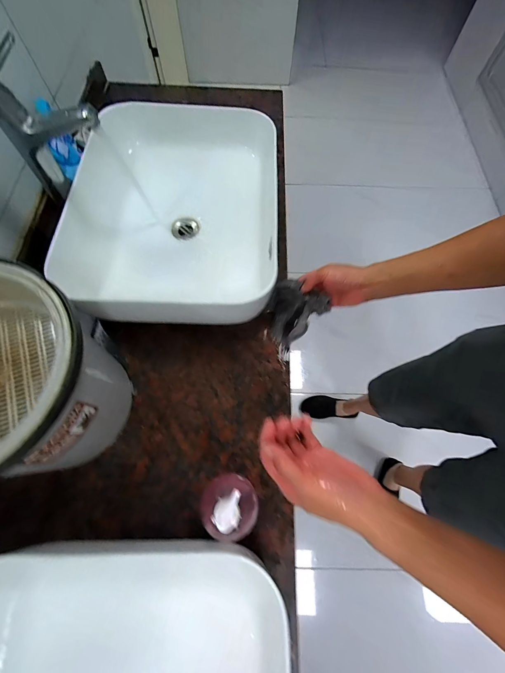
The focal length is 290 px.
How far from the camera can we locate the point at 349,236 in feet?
6.644

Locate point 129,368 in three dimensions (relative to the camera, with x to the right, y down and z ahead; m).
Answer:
(-0.236, 0.062, 0.565)

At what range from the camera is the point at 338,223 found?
193.6 centimetres

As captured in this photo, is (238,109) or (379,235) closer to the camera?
(238,109)

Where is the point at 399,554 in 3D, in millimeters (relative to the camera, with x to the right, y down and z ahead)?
(130, 192, 259)

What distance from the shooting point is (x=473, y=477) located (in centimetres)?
53.5

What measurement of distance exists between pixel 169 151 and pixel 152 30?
5.963ft

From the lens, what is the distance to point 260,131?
675mm

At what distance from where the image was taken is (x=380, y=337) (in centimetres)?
129.8

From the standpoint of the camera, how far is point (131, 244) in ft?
2.100

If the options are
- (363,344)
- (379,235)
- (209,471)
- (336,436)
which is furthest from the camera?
(379,235)

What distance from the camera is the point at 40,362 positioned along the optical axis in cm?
37.6

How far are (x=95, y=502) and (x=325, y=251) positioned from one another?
199.1 centimetres

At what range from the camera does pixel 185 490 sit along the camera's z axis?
1.616ft

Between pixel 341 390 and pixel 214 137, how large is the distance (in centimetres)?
108.1

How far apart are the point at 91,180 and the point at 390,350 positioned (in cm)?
122.8

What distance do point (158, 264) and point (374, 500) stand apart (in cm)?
57.4

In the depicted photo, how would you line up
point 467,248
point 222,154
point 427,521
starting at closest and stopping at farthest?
point 427,521 → point 467,248 → point 222,154

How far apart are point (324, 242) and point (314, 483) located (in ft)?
6.497

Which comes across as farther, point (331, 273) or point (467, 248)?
point (331, 273)

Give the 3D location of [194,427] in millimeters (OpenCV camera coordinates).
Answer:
(-104, 163, 531)

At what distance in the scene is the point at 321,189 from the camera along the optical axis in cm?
178.8
